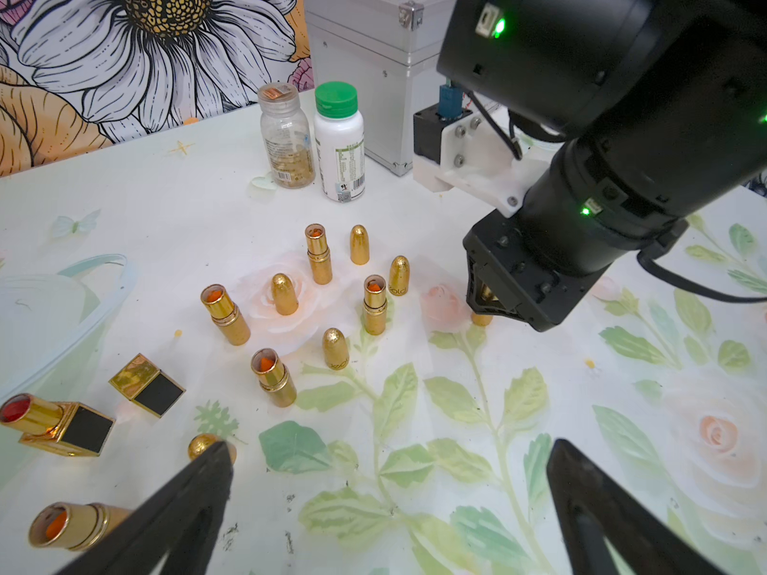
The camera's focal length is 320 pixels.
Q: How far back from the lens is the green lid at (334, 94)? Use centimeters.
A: Around 30.5 centimeters.
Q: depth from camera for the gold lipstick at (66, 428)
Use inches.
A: Around 7.8 inches.
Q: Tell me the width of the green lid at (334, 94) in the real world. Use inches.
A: Around 1.5 inches.
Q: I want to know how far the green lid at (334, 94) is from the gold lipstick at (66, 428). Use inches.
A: Around 12.1 inches.
